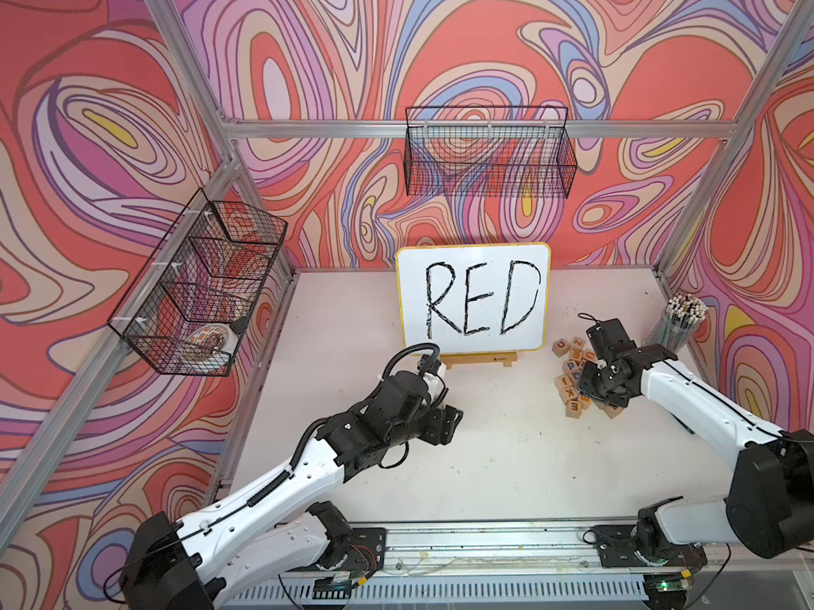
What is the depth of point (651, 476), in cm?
83.5
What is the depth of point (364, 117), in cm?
91.2
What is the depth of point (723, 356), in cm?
98.8
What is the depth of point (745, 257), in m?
0.904
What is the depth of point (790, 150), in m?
0.785
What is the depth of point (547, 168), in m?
1.023
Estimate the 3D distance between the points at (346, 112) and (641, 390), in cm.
84.8
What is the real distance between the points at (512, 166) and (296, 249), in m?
0.686
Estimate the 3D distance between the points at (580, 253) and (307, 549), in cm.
103.2
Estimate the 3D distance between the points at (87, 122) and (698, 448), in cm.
129.2
